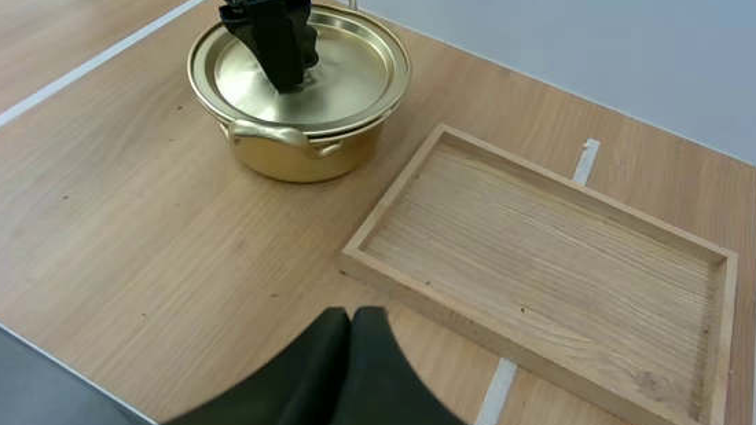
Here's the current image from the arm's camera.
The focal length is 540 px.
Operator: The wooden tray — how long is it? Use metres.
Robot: 0.262
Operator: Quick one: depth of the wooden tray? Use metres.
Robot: 0.407
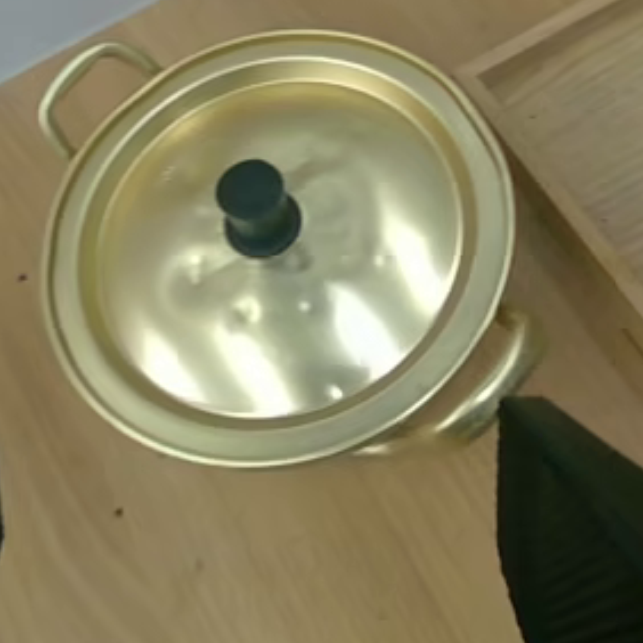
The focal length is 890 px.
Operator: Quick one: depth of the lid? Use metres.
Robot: 0.296
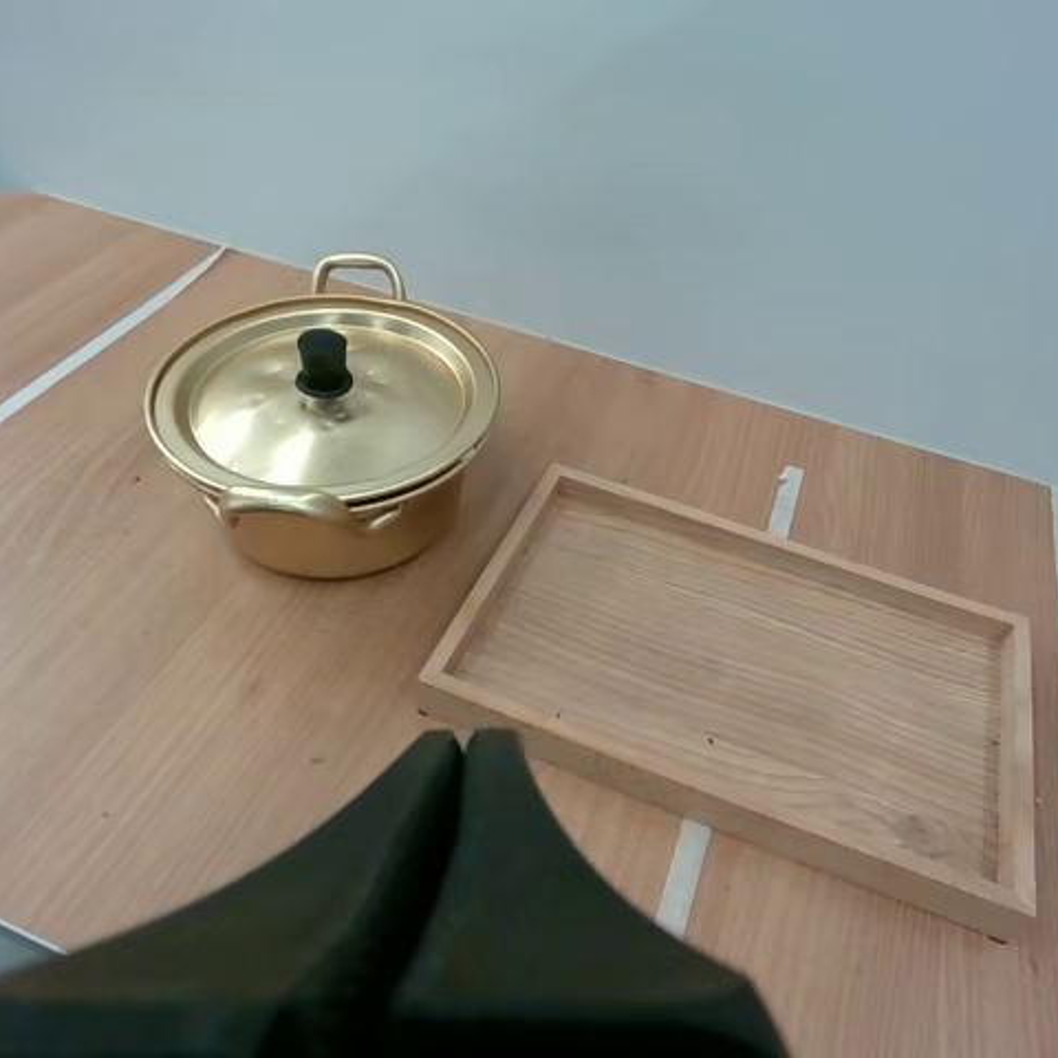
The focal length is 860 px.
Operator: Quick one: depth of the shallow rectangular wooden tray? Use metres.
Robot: 0.410
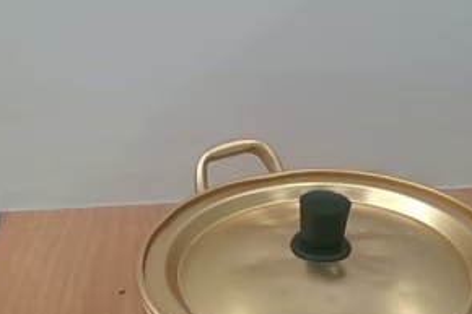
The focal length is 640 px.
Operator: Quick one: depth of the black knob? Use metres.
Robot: 0.274
